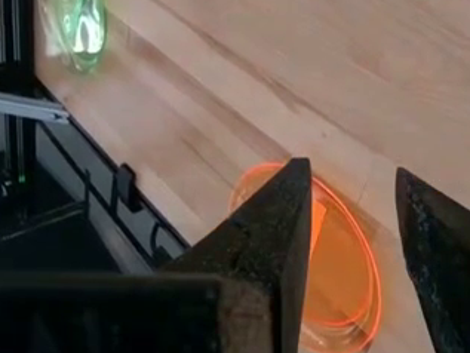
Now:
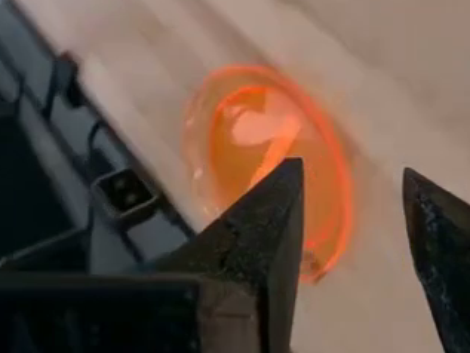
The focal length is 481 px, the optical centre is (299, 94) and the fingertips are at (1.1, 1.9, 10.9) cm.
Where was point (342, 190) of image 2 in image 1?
[371, 262]
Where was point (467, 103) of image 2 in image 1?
[460, 175]
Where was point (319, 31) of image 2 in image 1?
[328, 126]
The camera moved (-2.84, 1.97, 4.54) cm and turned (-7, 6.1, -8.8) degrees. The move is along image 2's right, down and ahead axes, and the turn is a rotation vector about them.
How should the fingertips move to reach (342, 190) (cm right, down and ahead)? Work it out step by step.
In image 1: (371, 262)
Lens distortion: small
Corrected for the turn = (371, 262) rotated by (7, -6.1, 8.8) degrees = (297, 202)
Shift in x = 297 - 342 = -45 px
Pixels from centre = 297 - 299 = -2 px
Depth = (focal length * move right - pixels from centre * move ahead) / shift = (481 * (-2.84) - (-2) * 4.54) / (-45) = (-1366.04 - (-9.08)) / (-45) = -1356.96 / (-45) = 30.2 cm
Right of the camera = (x - centre x) * depth / focal length = (342 - 299) * 30.2 / 481 = 2.7 cm
Down from the camera = (y - centre y) * depth / focal length = (190 - 94) * 30.2 / 481 = 6.0 cm
Offset = (right, down, depth) - fingertips = (2.7, 6.0, 30.2) - (1.1, 1.9, 10.9) = (1.6, 4.1, 19.3) cm
Would the fingertips close on that exact spot? no
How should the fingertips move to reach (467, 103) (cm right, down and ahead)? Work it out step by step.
In image 1: (460, 175)
Lens distortion: small
Corrected for the turn = (460, 175) rotated by (7, -6.1, 8.8) degrees = (394, 133)
Shift in x = 394 - 467 = -73 px
Pixels from centre = 394 - 299 = 95 px
Depth = (focal length * move right - pixels from centre * move ahead) / shift = (481 * (-2.84) - 95 * 4.54) / (-73) = (-1366.04 - 431.3) / (-73) = -1797.34 / (-73) = 24.6 cm
Right of the camera = (x - centre x) * depth / focal length = (467 - 299) * 24.6 / 481 = 8.6 cm
Down from the camera = (y - centre y) * depth / focal length = (103 - 94) * 24.6 / 481 = 0.5 cm
Offset = (right, down, depth) - fingertips = (8.6, 0.5, 24.6) - (1.1, 1.9, 10.9) = (7.5, -1.4, 13.7) cm
Would the fingertips close on that exact spot? no
